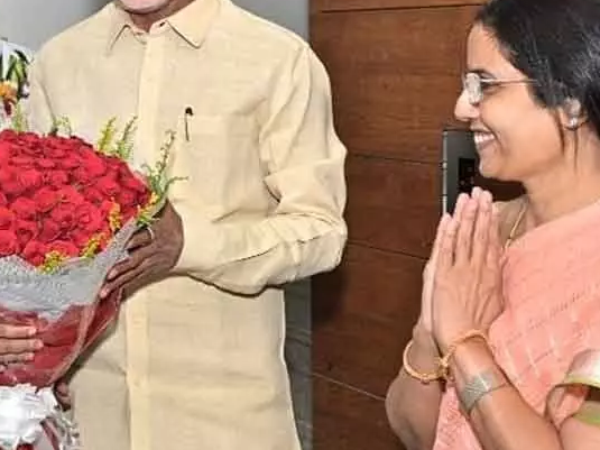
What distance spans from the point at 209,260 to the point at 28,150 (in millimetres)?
575

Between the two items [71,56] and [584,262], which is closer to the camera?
[584,262]

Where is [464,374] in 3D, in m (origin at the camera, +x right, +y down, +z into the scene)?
(0.21, 0.19, 2.06)

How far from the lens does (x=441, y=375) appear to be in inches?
88.6

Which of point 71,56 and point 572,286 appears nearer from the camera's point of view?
point 572,286

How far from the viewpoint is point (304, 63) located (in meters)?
3.07

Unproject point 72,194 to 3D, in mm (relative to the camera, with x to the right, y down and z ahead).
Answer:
(-334, -44, 2310)

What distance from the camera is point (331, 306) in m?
4.11

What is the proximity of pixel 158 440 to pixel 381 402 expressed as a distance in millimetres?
1084

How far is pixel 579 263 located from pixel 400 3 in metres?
1.75

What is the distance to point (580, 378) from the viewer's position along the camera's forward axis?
6.51ft

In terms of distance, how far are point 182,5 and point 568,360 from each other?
1299mm

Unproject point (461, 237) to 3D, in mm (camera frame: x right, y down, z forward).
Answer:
(215, 16, 2150)

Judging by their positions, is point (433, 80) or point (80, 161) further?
point (433, 80)

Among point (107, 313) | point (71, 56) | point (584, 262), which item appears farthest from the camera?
point (71, 56)

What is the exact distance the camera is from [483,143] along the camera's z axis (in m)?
2.20

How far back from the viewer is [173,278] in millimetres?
2986

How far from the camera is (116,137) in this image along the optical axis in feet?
9.95

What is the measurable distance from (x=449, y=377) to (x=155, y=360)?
3.04 feet

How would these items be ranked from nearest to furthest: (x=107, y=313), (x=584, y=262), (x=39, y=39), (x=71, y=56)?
(x=584, y=262)
(x=107, y=313)
(x=71, y=56)
(x=39, y=39)

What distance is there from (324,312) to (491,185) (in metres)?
0.73

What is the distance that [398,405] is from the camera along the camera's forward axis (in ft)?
7.77

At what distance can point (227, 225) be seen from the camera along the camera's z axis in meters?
2.89
